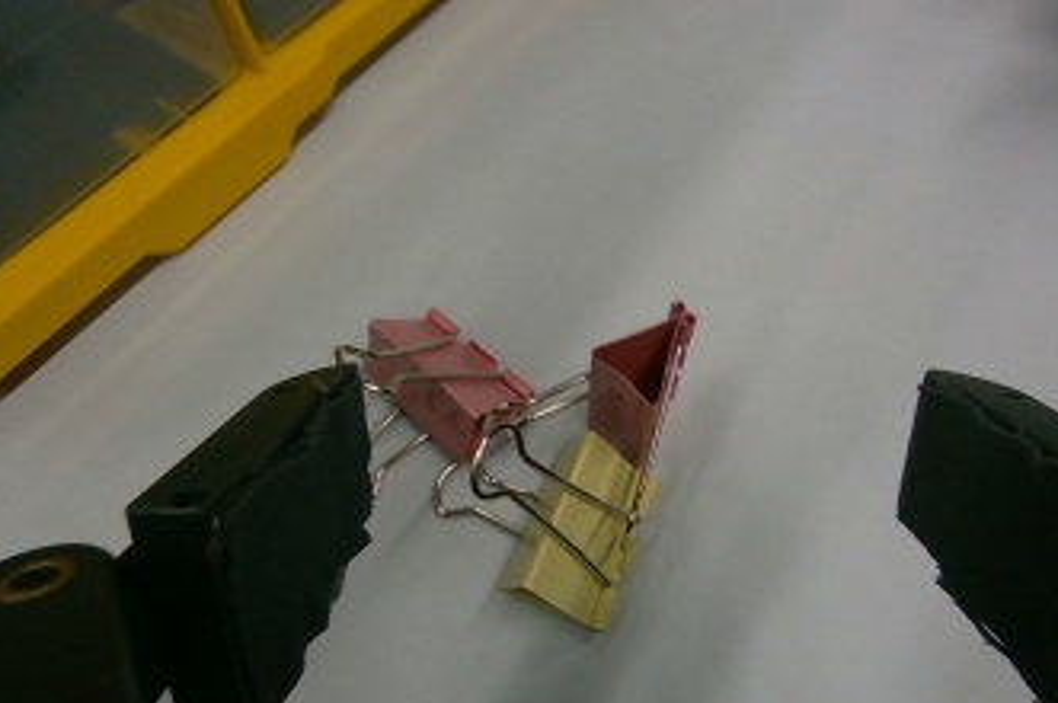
longest extent of the pink clip at (445, 378) (mm) = 41
the pink clip at (445, 378)–the yellow clip at (544, 576) distance (mm) = 57
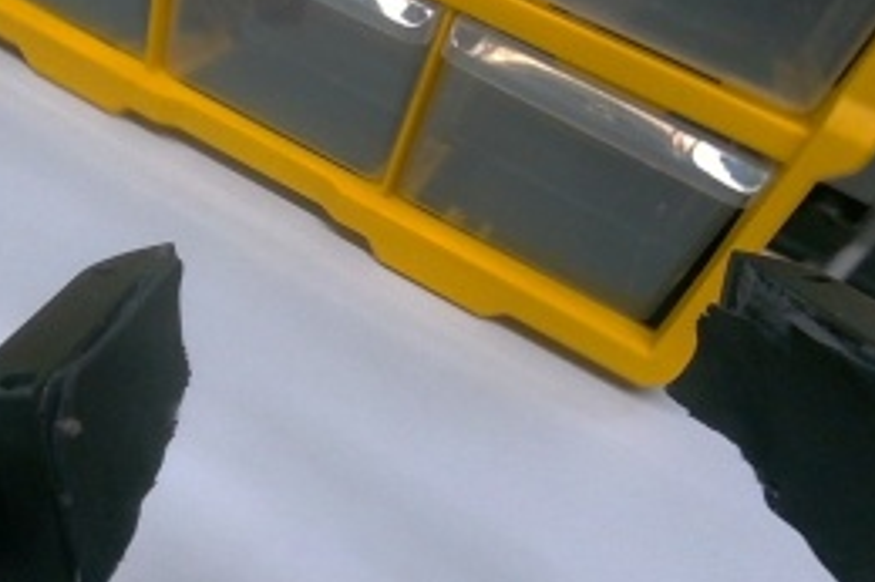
longest extent of the drawer at (580, 179) (mm) = 110
the organizer at (553, 65)–the drawer at (580, 179) distance (mm) = 44
